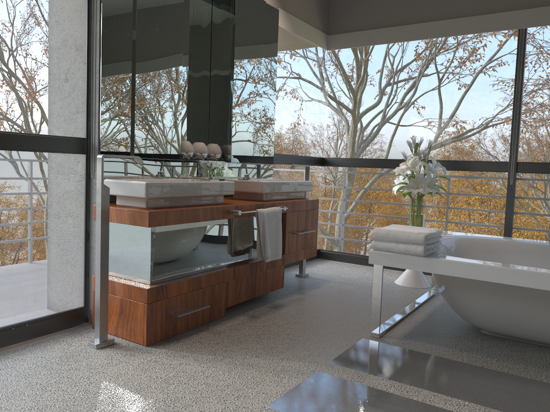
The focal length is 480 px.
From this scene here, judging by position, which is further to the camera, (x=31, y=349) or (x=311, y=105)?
(x=311, y=105)

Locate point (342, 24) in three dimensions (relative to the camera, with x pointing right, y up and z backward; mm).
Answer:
(682, 1786, -4819)

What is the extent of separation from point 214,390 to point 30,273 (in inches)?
221

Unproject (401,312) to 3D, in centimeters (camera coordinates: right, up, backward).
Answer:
(85, -75, -319)

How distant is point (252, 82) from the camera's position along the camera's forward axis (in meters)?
3.82

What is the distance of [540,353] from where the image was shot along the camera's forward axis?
2.60 meters

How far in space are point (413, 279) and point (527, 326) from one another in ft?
4.61

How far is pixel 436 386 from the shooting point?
84.3 inches

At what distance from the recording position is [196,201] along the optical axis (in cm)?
288

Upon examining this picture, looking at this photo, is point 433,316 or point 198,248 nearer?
point 198,248

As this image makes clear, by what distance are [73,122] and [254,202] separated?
4143mm

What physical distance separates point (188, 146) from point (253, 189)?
0.54 m

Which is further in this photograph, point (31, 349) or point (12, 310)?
point (12, 310)

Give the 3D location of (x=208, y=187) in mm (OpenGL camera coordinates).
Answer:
(-402, 83, -2885)

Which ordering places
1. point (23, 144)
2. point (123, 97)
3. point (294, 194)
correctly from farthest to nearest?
point (294, 194) > point (123, 97) > point (23, 144)

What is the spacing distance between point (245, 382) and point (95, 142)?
1568mm

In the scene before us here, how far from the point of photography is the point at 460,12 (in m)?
4.20

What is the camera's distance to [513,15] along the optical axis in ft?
13.0

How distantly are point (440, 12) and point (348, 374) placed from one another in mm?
3444

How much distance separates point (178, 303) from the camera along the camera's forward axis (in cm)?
265

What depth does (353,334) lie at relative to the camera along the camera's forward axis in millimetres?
2781

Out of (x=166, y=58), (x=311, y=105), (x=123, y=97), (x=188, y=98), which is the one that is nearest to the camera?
(x=123, y=97)

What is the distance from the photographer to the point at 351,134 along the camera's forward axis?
60.4 ft
